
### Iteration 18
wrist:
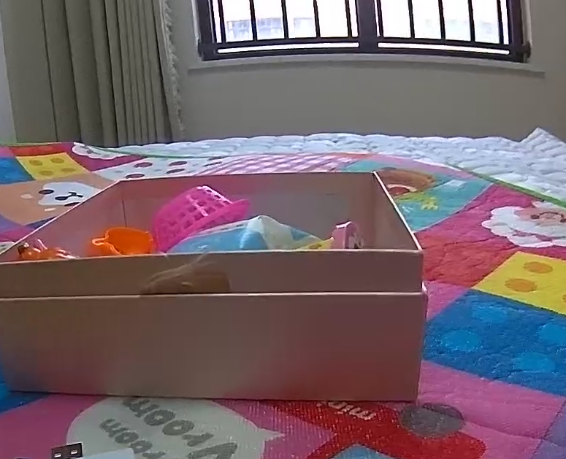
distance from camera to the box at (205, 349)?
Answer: 21.9 cm
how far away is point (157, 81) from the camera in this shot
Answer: 205.1 cm

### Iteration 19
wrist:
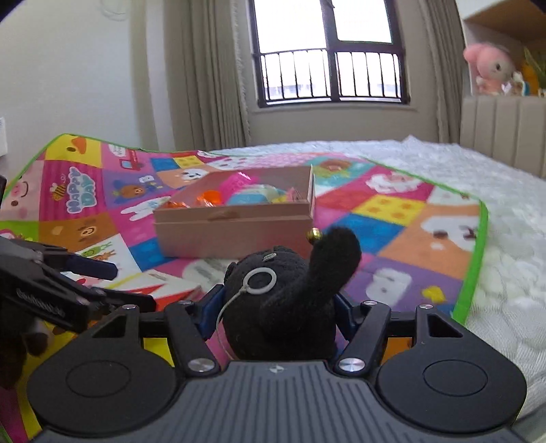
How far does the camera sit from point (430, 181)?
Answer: 43.1 cm
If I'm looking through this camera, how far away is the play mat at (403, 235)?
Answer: 29.3 cm
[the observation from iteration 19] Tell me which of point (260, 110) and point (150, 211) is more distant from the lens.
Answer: Point (260, 110)
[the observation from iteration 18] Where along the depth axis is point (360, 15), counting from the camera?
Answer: 211.3 cm
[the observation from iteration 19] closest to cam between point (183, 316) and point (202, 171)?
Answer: Point (183, 316)
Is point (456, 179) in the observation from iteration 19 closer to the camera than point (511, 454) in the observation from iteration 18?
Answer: No
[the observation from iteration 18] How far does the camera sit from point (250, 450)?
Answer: 18.7 cm
